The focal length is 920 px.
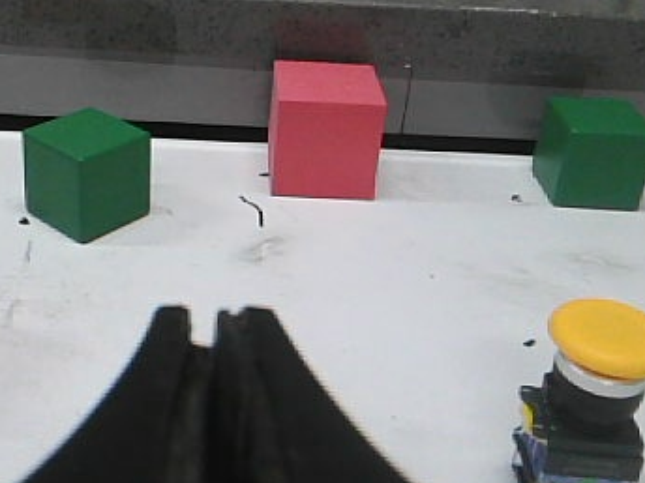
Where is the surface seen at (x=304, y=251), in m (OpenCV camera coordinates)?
(-0.009, 0.005, 0.473)

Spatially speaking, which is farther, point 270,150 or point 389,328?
point 270,150

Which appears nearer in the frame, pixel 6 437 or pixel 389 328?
pixel 6 437

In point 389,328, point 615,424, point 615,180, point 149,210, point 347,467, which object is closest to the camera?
point 347,467

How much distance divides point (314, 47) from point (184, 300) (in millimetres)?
198

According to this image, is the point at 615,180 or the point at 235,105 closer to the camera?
the point at 615,180

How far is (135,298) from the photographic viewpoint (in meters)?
0.423

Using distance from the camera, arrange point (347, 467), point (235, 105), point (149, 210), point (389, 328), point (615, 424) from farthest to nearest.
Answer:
point (235, 105), point (149, 210), point (389, 328), point (615, 424), point (347, 467)

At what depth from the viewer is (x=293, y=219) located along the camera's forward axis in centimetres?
49.9

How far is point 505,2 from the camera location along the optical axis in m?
0.555

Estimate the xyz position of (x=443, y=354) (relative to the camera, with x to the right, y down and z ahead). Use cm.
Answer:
(5.2, 4.9, 41.5)

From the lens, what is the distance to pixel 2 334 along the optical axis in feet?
1.282

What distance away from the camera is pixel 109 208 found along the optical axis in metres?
0.459

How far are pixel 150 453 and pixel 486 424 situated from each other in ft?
1.028

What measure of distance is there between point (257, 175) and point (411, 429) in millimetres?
212

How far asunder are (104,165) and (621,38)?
315 mm

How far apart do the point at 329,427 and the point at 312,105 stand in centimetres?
41.0

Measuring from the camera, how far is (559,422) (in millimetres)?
329

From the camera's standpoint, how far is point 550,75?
0.569m

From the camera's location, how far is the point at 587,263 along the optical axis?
1.616 feet

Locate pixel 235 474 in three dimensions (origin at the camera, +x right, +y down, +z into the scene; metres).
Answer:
(-0.009, 0.025, 0.099)

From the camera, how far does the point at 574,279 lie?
477mm

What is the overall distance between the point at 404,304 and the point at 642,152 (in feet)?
0.577
